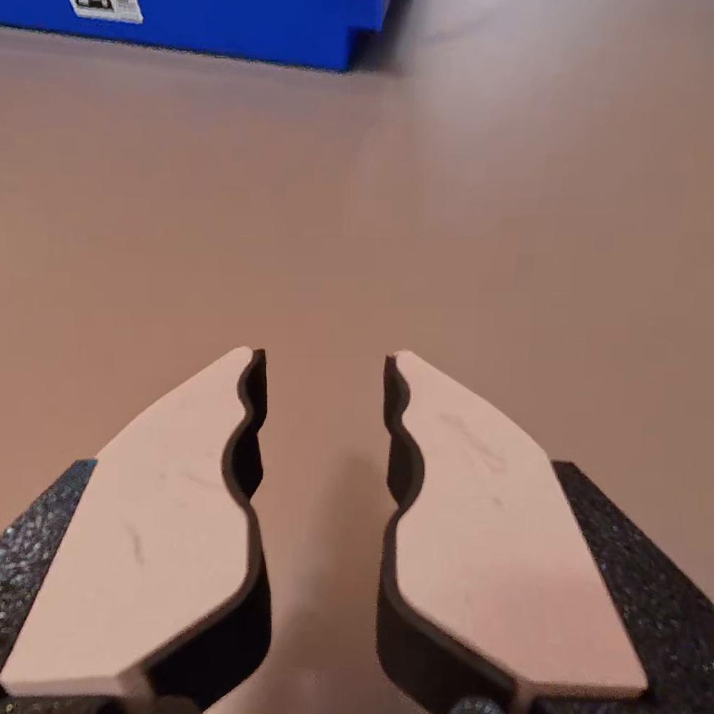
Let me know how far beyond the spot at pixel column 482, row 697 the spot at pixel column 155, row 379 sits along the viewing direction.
16.3 cm

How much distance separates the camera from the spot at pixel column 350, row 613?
18.2 cm

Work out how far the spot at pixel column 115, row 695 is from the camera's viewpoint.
5.7 cm

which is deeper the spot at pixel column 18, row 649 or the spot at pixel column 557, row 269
The spot at pixel column 557, row 269

